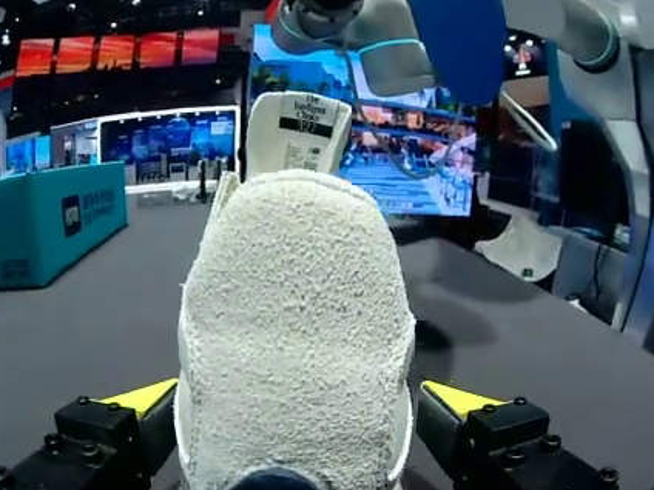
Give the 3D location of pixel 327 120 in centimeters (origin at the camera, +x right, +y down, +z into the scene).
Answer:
(0.1, -7.9, 19.8)

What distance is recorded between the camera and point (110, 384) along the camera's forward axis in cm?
16.0

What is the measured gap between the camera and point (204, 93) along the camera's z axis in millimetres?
5220

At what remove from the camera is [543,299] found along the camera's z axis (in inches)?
12.46

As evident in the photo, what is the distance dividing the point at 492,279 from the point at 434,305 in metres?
0.130

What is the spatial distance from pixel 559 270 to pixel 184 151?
19.046ft

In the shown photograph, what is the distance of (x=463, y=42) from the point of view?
189 millimetres

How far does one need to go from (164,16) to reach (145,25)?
38.5 cm

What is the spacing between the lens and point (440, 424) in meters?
0.086

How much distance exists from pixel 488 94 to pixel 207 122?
6.007 metres

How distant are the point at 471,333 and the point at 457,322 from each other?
0.070 ft

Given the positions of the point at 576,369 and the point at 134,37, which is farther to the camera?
the point at 134,37

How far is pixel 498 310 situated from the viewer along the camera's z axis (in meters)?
0.290

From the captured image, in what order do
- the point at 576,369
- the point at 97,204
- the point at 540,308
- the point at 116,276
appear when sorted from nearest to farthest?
the point at 576,369
the point at 540,308
the point at 116,276
the point at 97,204

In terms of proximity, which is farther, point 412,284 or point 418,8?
point 412,284

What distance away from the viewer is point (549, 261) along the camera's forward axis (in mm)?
1682

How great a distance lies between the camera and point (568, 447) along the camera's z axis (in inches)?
4.59

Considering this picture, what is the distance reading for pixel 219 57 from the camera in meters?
5.142

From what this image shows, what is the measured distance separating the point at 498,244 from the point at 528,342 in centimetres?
194.7

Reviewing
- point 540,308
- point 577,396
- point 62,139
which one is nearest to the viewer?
point 577,396

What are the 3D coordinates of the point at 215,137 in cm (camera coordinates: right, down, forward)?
(-200.1, -197.3, 546.8)

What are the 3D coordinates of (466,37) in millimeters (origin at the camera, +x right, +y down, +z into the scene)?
(100, -150, 184)

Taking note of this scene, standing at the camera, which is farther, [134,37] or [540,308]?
[134,37]
